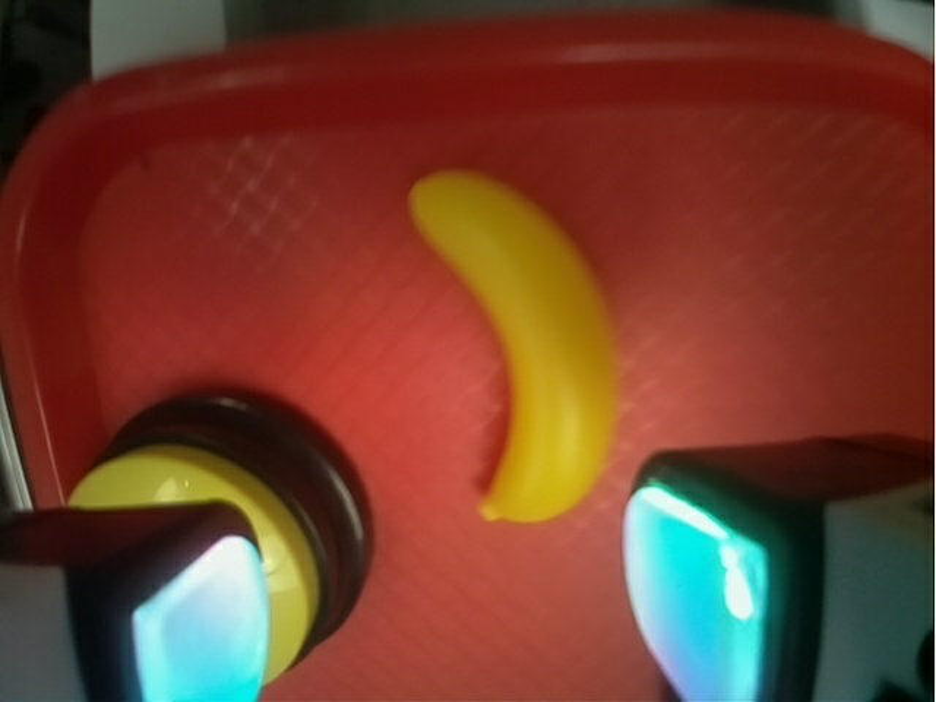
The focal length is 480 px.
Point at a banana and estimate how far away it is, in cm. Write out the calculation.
Position in the image: (508, 252)
Edge pixels: (490, 179), (568, 510)
Apparent size = √((568 − 490)² + (510 − 179)²) = 340 px
True size ≈ 8.4 cm
Distance from the camera = focal length × true size / apparent size = 480 × 8.4 / 340 = 11.9 cm
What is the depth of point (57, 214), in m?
0.128
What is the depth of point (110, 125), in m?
0.121
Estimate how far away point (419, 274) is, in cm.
13.0
